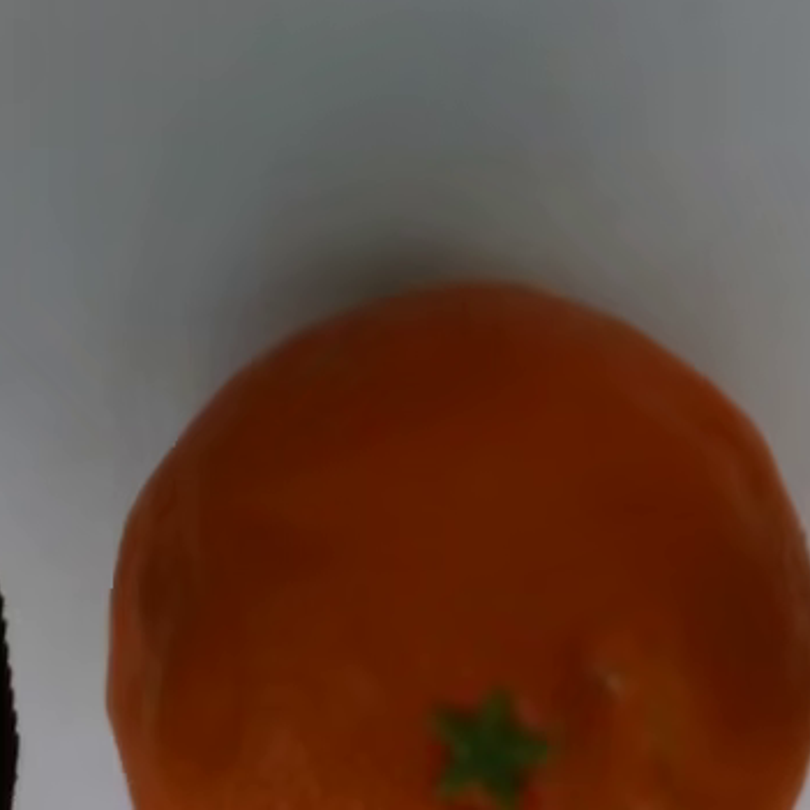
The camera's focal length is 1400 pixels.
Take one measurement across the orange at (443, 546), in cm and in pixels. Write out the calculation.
Physical size: about 6.5 cm
Edge pixels: (121, 546), (804, 546)
Size in pixels = 804 - 121 = 683 px
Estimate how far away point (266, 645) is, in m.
0.12
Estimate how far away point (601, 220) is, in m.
0.17
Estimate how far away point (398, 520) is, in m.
0.12
